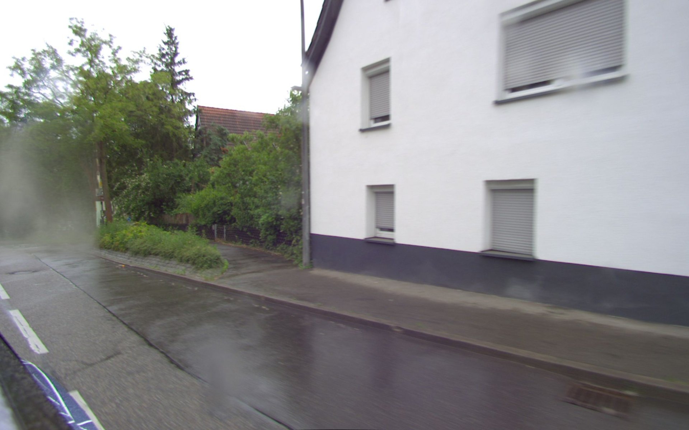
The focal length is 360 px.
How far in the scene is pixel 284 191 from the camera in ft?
36.8

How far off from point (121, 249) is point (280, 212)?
7.68m

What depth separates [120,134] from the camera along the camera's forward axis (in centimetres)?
2392

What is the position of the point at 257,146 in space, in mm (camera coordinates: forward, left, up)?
(14048, 3191, 2573)

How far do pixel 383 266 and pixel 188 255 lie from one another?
5567mm

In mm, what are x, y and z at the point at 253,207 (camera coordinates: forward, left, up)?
(14190, 3373, 257)

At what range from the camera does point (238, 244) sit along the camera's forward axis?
14693 mm

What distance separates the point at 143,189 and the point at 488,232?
2181cm

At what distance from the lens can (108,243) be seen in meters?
15.8

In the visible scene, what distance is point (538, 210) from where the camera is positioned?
5.13 meters

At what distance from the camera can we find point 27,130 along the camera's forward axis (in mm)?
19886

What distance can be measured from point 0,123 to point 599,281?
24363mm

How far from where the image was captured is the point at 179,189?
866 inches

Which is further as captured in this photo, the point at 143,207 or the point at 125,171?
the point at 125,171

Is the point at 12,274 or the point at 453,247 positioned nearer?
the point at 453,247

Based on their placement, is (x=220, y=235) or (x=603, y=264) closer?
(x=603, y=264)

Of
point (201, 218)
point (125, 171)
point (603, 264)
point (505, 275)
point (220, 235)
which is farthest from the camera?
point (125, 171)

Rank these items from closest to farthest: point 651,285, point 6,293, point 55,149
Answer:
point 651,285
point 6,293
point 55,149

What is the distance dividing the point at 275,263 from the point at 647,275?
8036mm

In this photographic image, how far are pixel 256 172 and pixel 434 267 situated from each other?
29.4ft

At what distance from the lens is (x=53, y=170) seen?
2127 inches

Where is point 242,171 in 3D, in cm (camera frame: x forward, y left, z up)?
(1374, 371, 159)

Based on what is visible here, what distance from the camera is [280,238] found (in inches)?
444
